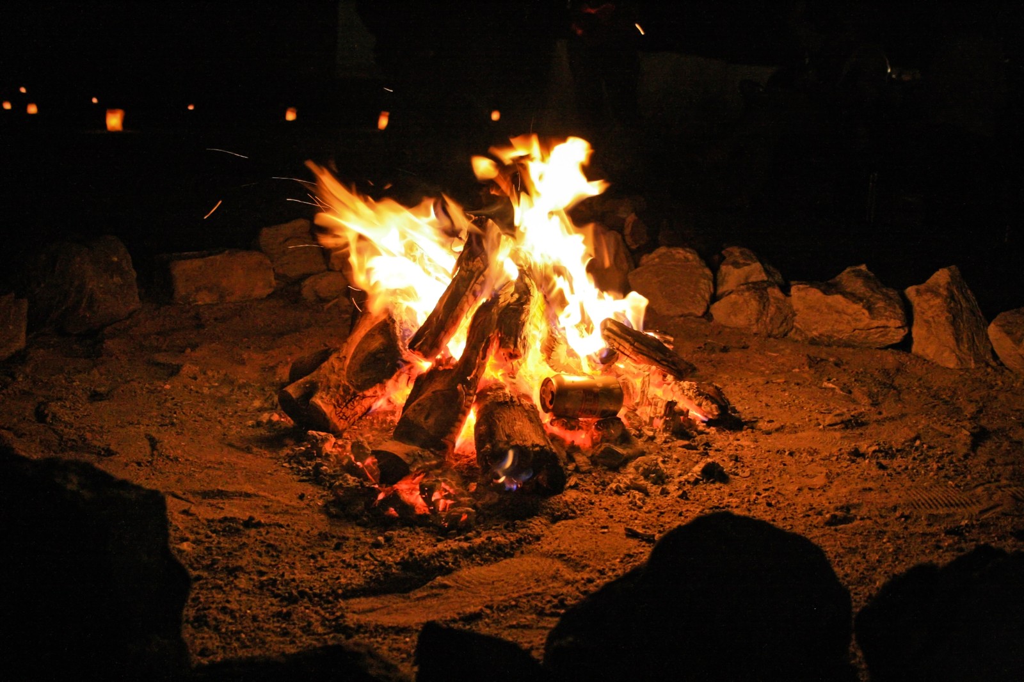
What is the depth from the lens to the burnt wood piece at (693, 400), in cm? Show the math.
Opposite edges: (671, 381), (729, 414)
Real size across the view ≈ 39.4 cm
Size in the image = √((729 − 671)² + (414 − 381)²) = 67 px
Focal length ≈ 650 px
Depth = focal length × real size ÷ size in the image = 650 × 39.4 ÷ 67 = 382.2 cm
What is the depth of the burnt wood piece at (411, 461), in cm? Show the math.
Opposite edges: (379, 481), (443, 456)
Real size across the view ≈ 33.0 cm
Size in the image = √((443 − 379)² + (481 − 456)²) = 69 px
Depth = focal length × real size ÷ size in the image = 650 × 33.0 ÷ 69 = 310.9 cm
